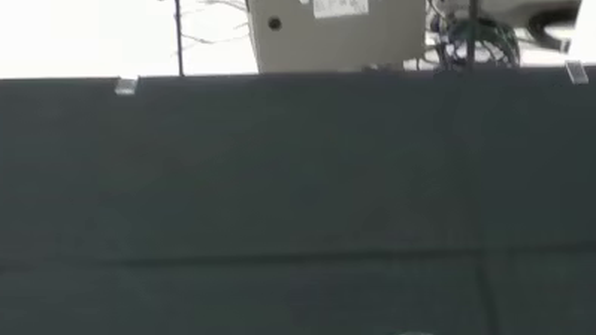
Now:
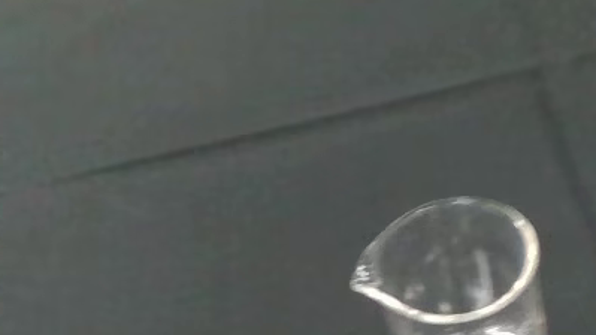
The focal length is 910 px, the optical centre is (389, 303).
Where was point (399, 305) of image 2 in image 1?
out of view
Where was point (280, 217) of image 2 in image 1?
[270, 323]
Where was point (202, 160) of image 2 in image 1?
[211, 268]
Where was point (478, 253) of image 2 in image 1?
out of view
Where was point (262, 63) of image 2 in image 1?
[266, 202]
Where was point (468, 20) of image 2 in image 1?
[430, 202]
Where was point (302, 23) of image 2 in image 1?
[301, 177]
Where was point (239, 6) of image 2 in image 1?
[251, 153]
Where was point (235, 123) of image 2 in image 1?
[240, 244]
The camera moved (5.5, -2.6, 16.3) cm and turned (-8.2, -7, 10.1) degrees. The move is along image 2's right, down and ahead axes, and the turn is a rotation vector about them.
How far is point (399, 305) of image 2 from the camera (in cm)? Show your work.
Match in image 1: out of view, so can't triangulate
Depth by eye ≈ 36.3 cm
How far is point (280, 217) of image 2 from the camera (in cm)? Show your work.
Match in image 1: (270, 323)
Lens distortion: small
Corrected for the turn = (270, 323) rotated by (8.2, 7, -10.1) degrees = (375, 204)
Parallax in x = 375 - 280 = 95 px
Pixels from centre = 375 - 389 = -14 px
Depth = (focal length × move right - pixels from centre × move ahead) / parallax = (910 × 5.5 - (-14) × 16.3) / 95 = (5005 - (-228.2)) / 95 = 5233.2 / 95 = 55.1 cm
